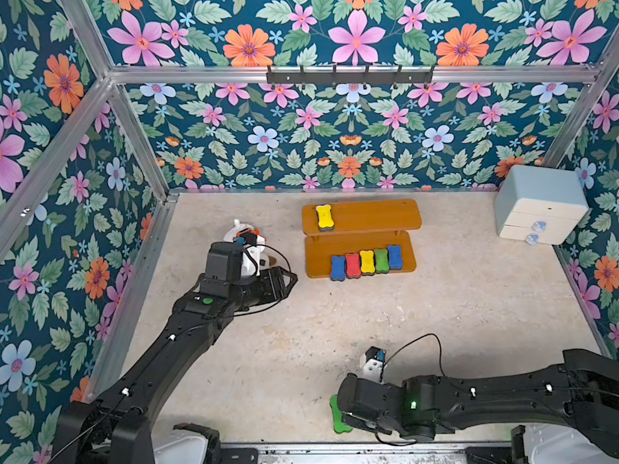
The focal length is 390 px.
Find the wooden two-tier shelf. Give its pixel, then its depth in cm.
(375, 238), 109.1 cm
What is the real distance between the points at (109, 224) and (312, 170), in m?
0.579
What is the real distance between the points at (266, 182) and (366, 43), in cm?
53.1
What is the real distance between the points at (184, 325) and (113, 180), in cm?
63.8
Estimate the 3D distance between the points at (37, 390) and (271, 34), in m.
0.888
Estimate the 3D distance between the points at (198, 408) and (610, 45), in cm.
123.0
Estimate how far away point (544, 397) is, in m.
0.462
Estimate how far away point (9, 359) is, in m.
0.693
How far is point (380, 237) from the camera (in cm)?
109.8
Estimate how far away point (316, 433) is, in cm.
79.8
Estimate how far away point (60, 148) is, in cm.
77.1
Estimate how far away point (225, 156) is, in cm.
117.4
